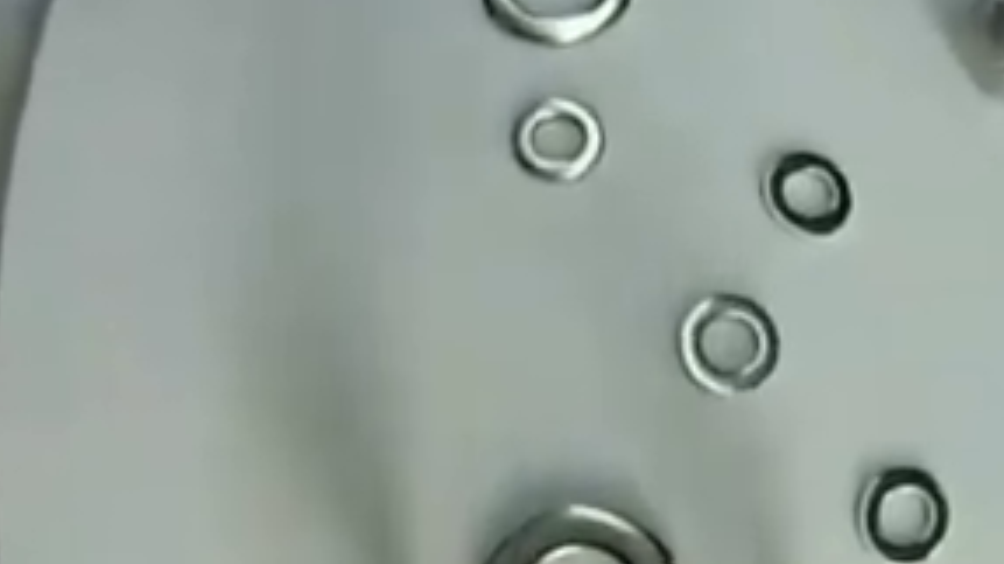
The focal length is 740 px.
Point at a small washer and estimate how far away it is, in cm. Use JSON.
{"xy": [718, 313], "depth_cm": 13.8}
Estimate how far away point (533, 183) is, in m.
0.148
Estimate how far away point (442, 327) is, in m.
0.139
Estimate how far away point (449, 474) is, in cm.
13.0
